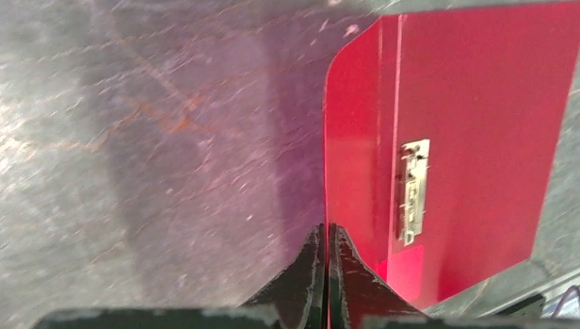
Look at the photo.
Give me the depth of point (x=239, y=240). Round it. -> 0.32 m.
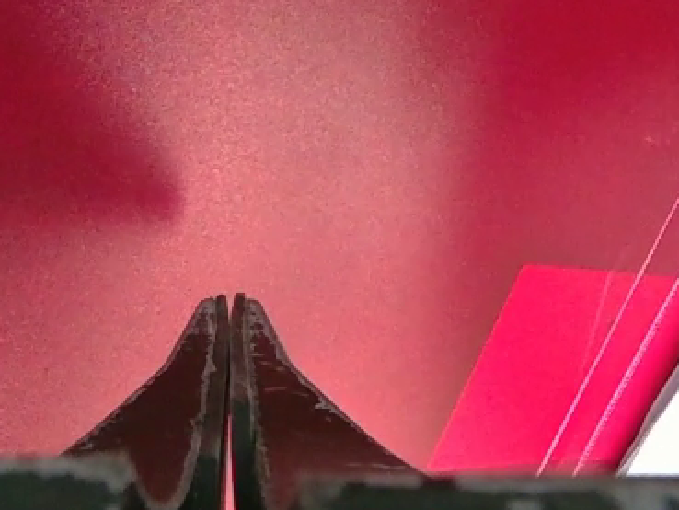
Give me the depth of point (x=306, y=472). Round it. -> 0.08 m.
